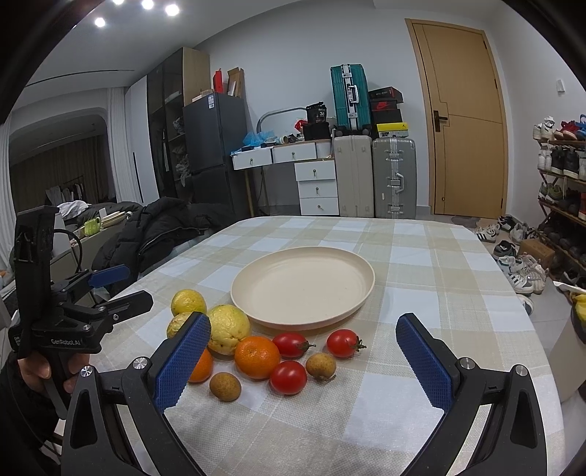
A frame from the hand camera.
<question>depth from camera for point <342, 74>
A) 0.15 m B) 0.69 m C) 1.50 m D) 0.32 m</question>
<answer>C</answer>
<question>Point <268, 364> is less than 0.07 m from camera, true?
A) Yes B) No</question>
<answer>B</answer>
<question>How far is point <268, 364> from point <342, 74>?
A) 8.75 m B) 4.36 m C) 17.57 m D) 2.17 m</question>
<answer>D</answer>
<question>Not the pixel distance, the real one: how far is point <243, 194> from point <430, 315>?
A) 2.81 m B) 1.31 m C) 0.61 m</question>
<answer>A</answer>
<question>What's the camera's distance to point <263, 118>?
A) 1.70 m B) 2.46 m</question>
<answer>B</answer>
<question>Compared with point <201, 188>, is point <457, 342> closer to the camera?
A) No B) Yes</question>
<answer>B</answer>
